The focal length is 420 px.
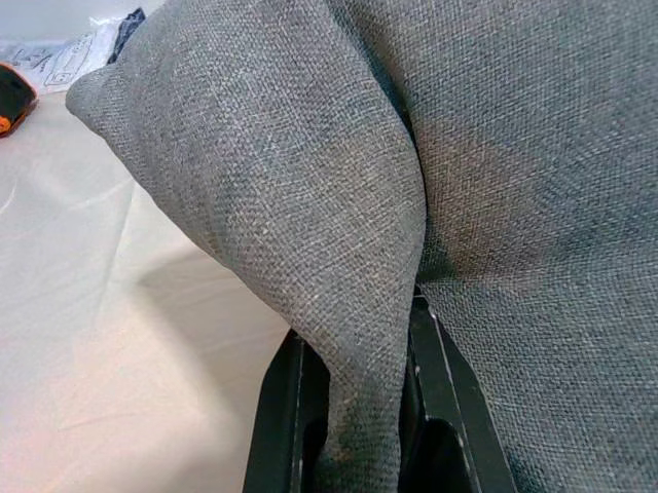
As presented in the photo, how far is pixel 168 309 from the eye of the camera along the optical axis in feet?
0.856

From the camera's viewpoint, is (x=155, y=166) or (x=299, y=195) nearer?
(x=299, y=195)

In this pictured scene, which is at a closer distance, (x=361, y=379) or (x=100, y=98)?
(x=361, y=379)

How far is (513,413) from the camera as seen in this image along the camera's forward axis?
81 millimetres

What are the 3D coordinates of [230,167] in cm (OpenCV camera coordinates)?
(-1.7, -1.3, 7.2)

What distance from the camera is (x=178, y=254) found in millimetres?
292

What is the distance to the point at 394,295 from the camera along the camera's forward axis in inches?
2.63

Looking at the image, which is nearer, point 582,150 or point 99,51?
point 582,150

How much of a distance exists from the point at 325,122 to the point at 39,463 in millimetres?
245

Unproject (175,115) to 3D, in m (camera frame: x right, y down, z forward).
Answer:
(-0.032, -0.027, 0.085)

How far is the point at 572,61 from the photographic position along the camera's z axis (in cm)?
7.0

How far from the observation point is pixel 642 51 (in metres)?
0.070

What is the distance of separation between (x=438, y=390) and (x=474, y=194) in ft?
0.127

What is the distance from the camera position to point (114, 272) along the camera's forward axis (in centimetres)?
29.7

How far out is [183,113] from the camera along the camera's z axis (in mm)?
82

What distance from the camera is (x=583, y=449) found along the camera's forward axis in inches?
2.92

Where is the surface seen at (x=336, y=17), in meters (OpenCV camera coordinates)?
(0.001, -0.044, 0.081)

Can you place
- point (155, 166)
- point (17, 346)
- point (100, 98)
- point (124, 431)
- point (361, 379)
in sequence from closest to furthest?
point (361, 379), point (155, 166), point (100, 98), point (124, 431), point (17, 346)

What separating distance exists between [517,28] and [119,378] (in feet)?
0.823

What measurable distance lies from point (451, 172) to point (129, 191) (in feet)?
1.135

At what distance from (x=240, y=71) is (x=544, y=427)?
87 mm

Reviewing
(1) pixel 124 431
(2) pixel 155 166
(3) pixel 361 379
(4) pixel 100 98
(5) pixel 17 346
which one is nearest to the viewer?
(3) pixel 361 379
